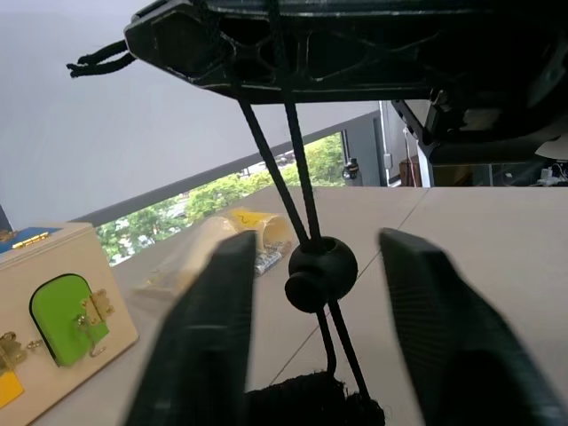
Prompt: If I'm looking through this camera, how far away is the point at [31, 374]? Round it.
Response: 0.28 m

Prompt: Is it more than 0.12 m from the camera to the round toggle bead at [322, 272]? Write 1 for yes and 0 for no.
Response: 0

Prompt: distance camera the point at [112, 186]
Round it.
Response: 0.76 m

